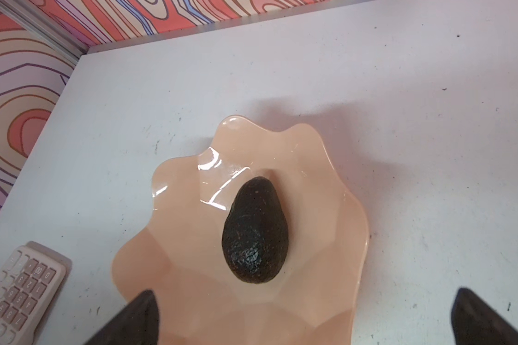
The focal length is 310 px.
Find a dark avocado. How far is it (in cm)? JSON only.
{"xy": [254, 231], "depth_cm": 28.2}
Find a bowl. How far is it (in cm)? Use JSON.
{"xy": [254, 344], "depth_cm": 28.0}
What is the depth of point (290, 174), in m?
0.332
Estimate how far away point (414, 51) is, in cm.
37.6
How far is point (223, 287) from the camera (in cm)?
32.3
